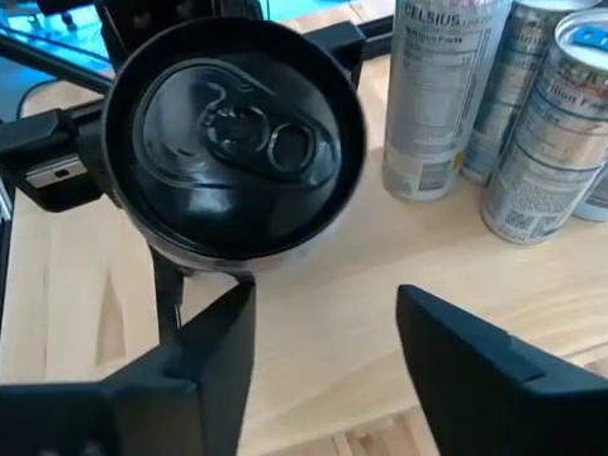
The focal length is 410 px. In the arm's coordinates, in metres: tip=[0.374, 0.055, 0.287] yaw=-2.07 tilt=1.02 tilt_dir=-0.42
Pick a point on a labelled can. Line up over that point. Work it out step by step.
Labelled can: at (527, 23)
Going straight down, the gripper lands at: (354, 424)
Error right in the image ≈ 0.107 m
Error up in the image ≈ 0.160 m
Image right, in the arm's axes = (cos(yaw), sin(yaw)) = (cos(-2.07), sin(-2.07)) = (-0.479, -0.878)
Image up, in the arm's axes = (-sin(yaw), cos(yaw)) = (0.878, -0.479)
Move = error right × image right + error up × image up = 0.107 × (-0.479, -0.878) + 0.160 × (0.878, -0.479) = (0.089, -0.171) m
Goal = tip + move = (0.374, 0.055) + (0.089, -0.171) = (0.463, -0.116) m
Distance to move = √(0.089² + (-0.171)²) = 0.193 m
Lined up to begin with (within 0.02 m)? 0.193 ≥ 0.02, so no
